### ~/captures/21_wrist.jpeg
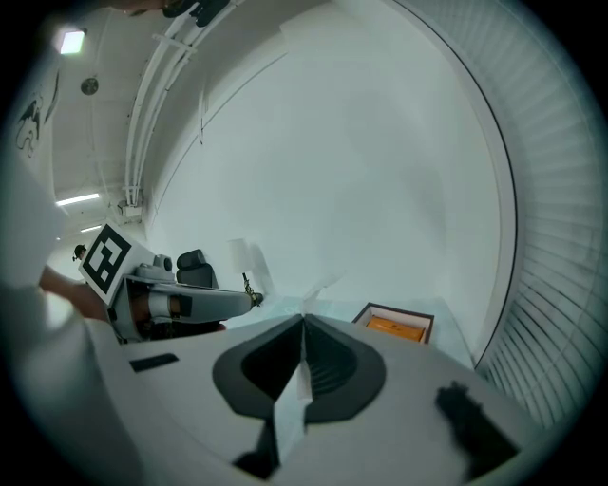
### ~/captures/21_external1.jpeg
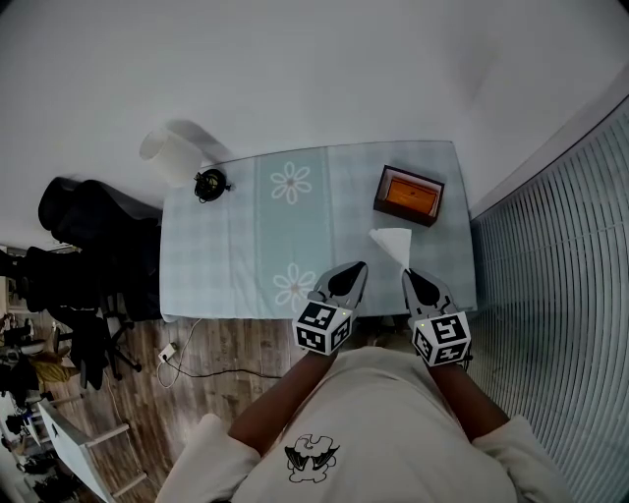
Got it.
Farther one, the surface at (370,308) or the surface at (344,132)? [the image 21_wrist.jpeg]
the surface at (344,132)
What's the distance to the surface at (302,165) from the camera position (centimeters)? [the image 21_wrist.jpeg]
approximately 58.1 cm
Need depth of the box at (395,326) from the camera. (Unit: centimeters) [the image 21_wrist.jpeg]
approximately 31.5 cm
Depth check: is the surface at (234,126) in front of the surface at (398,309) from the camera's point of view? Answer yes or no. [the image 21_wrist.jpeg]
no
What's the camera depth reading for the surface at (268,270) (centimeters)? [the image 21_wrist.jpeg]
approximately 80.2 cm
